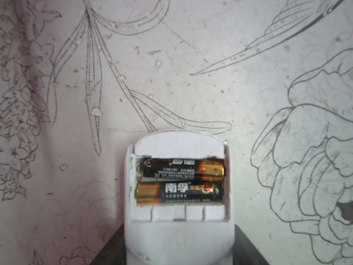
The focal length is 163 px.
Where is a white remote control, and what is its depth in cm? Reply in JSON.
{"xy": [179, 240], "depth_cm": 7.8}
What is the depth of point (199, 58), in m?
0.10
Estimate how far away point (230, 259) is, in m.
0.08
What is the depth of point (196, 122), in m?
0.10
